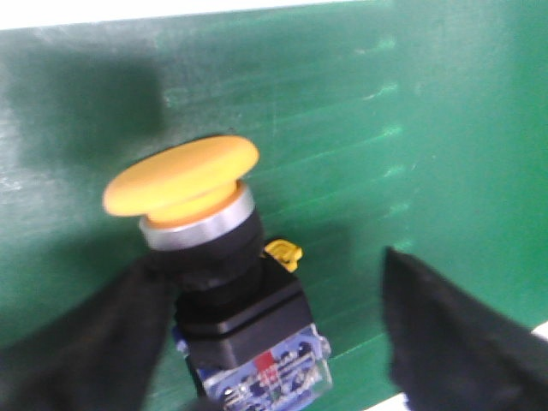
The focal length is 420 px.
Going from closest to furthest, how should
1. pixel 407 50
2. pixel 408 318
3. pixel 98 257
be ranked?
1. pixel 408 318
2. pixel 98 257
3. pixel 407 50

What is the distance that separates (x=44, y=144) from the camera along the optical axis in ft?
0.374

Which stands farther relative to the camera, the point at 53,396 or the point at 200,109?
the point at 200,109

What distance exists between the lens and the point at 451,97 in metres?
0.156

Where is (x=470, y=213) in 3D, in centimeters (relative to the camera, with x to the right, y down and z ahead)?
(7.9, 1.1, 17.0)

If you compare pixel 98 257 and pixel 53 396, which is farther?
pixel 98 257

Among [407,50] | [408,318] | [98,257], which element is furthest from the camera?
[407,50]

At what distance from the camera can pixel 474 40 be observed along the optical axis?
155 millimetres

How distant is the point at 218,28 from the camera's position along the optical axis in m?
0.125

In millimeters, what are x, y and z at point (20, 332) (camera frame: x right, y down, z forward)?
(-72, 41, 120)

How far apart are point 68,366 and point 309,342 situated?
6.3cm

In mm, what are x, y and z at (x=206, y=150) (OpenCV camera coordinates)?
(-18, -9, 108)

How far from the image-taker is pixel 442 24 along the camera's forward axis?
5.86 inches

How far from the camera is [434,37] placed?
14.9 centimetres

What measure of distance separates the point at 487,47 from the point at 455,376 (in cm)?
12.4

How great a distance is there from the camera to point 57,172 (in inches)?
4.58

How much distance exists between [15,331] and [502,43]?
0.190 meters

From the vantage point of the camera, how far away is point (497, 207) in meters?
0.174

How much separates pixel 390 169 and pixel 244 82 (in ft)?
0.203

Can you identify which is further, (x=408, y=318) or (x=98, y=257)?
(x=98, y=257)

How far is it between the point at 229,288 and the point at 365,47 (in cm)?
9.0

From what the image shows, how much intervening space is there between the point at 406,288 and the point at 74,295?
0.093 metres

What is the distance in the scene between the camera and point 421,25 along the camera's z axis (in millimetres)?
146
